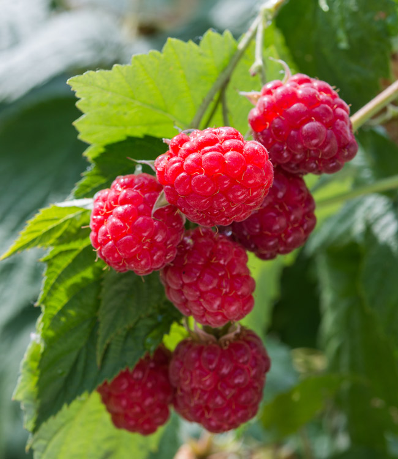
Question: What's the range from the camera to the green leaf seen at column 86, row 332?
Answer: 169 mm

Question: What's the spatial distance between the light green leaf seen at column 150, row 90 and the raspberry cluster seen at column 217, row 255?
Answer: 43 mm

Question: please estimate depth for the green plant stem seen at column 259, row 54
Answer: 173 mm

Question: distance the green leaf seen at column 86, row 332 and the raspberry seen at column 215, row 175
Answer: 46 mm

